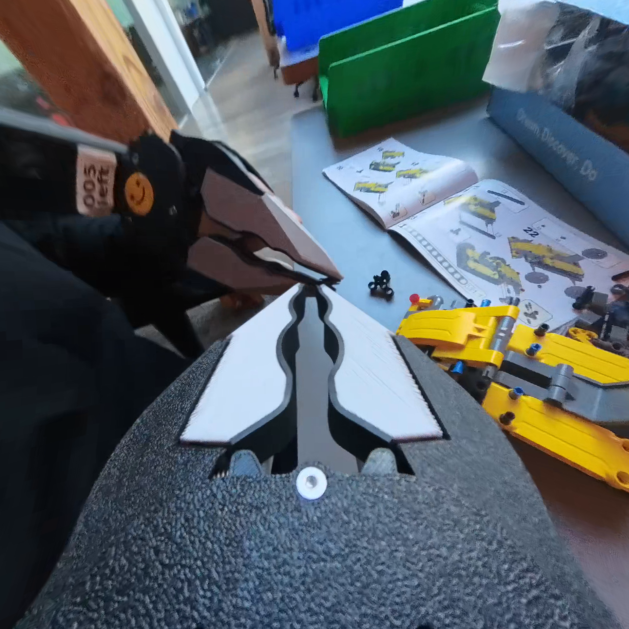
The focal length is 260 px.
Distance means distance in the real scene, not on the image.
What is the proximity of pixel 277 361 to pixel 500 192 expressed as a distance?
32.1 cm

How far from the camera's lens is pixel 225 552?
4.3 centimetres

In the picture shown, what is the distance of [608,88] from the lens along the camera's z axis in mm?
233

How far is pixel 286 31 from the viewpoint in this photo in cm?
60.4

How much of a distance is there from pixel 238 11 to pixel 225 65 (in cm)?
82.6

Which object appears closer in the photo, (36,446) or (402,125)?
(36,446)

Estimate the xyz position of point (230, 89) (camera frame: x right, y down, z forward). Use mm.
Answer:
(-1281, -3416, 4008)

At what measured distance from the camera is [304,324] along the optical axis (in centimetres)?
26.2

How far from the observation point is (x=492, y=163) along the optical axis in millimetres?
330

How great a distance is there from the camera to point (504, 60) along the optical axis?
11.06 inches

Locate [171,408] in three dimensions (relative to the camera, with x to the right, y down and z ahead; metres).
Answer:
(-0.038, 0.025, 0.070)

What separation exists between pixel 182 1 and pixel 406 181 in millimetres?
6394

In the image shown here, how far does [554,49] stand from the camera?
0.250 m

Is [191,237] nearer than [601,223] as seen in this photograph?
Yes

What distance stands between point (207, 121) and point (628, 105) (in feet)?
13.800

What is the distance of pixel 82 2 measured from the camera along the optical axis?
536 mm

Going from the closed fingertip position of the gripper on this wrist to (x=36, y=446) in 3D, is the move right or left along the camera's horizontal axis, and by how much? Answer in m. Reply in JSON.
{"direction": "left", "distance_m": 0.171}

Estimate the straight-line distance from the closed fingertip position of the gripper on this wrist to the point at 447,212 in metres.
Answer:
0.216

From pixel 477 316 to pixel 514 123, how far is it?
334mm

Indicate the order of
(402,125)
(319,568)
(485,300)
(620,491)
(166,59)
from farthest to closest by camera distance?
(166,59) → (402,125) → (485,300) → (620,491) → (319,568)

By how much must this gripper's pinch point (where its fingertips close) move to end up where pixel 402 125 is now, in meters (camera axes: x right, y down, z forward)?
(0.148, -0.302, 0.290)

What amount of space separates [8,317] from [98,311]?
0.068 meters

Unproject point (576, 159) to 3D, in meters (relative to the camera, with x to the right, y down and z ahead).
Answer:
(0.254, -0.151, 0.256)

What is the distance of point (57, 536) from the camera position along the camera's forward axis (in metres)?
0.156

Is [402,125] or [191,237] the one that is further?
[402,125]

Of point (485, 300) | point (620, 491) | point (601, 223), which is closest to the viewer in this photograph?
point (620, 491)

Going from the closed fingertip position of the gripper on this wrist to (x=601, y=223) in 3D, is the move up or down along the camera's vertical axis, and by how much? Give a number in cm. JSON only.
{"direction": "up", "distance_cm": 6.9}
